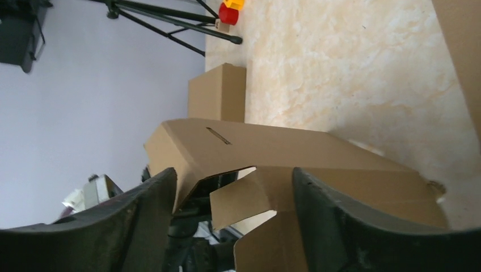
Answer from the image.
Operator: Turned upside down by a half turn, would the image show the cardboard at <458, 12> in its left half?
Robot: yes
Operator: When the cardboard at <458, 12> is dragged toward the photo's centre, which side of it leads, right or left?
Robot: left
